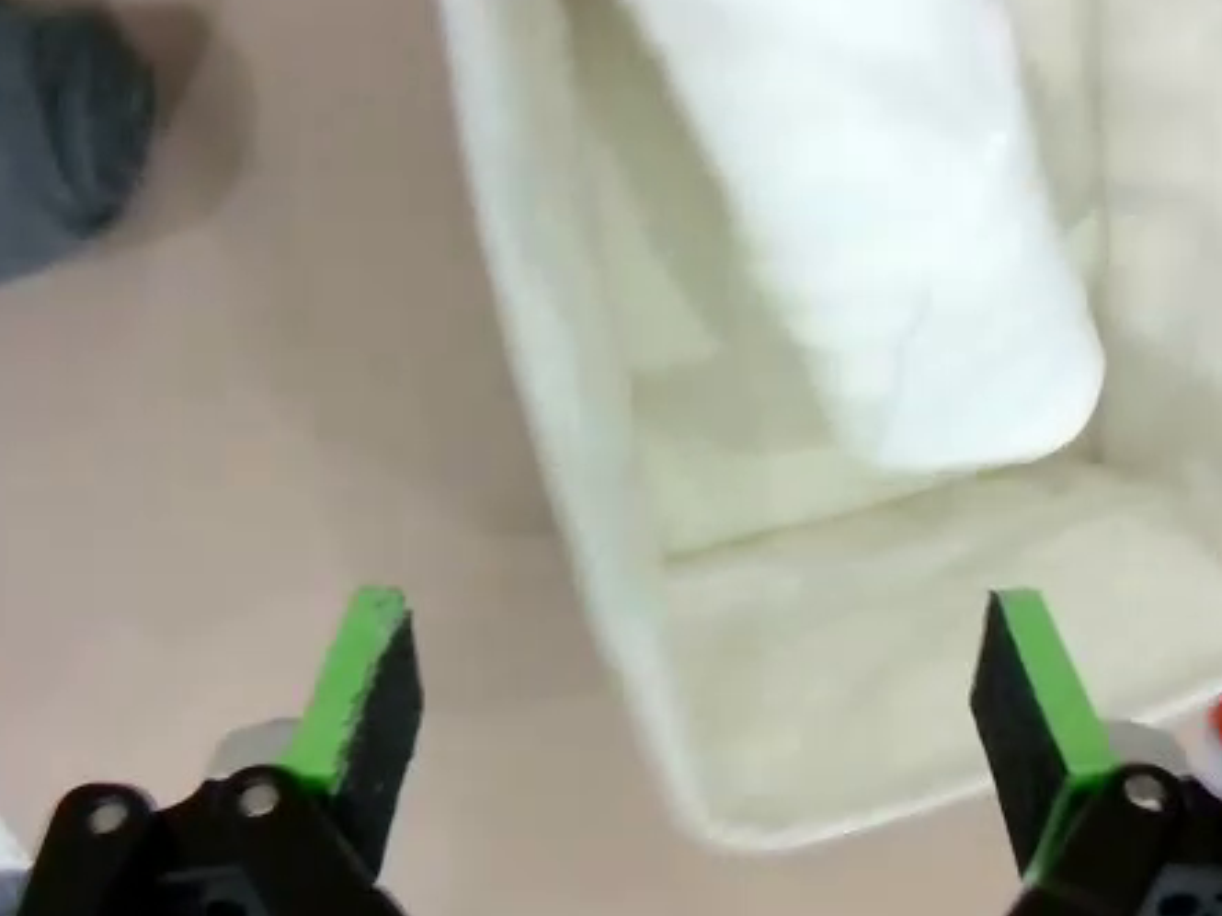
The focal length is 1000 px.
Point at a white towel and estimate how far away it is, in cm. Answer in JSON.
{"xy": [839, 106], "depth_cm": 22.2}
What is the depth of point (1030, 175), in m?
0.241
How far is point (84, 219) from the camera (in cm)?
21.9
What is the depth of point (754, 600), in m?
0.324
